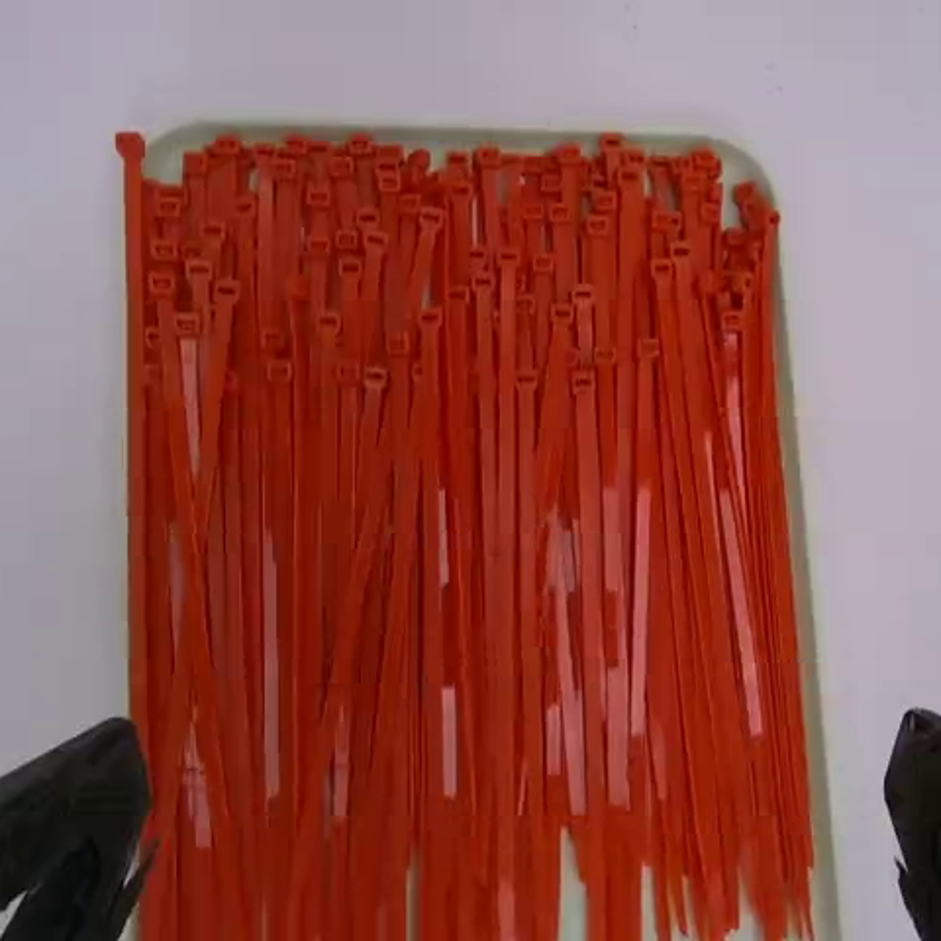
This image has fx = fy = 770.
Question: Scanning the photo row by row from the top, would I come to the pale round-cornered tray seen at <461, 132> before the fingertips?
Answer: Yes

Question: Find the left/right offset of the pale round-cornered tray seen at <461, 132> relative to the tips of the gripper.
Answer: Left: 1 inch

